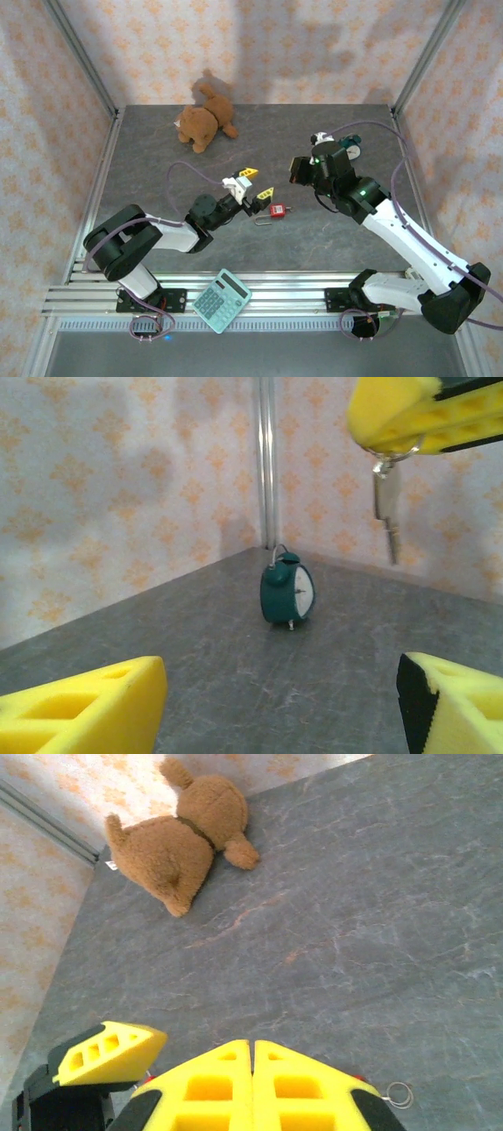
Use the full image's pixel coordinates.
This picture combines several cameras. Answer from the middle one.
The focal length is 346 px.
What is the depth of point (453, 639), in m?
0.453
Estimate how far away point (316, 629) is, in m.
0.490
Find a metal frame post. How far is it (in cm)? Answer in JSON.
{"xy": [265, 438], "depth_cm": 79.0}
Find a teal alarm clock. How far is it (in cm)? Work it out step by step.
Location: (286, 592)
Opposite edges: (287, 551), (287, 623)
Size in pixels = 623 − 551 = 72 px
Physical size ≈ 10.5 cm
Depth = focal length × physical size ÷ size in pixels = 346 × 10.5 ÷ 72 = 50.5 cm
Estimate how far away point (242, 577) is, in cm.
67.5
